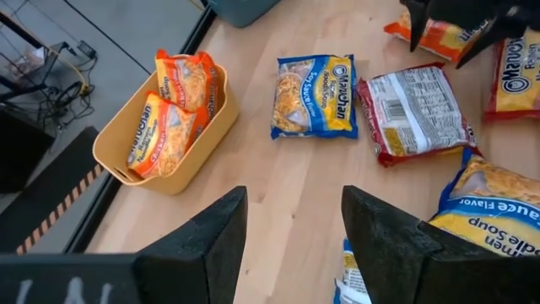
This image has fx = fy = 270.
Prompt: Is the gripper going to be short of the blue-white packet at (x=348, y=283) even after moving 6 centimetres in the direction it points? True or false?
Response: true

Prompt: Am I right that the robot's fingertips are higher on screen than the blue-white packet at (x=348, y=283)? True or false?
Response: True.

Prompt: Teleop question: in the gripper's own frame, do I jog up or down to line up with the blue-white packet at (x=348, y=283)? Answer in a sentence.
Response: Go down.

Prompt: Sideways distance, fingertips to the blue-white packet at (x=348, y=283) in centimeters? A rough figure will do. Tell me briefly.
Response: Maybe 6 centimetres to the right.

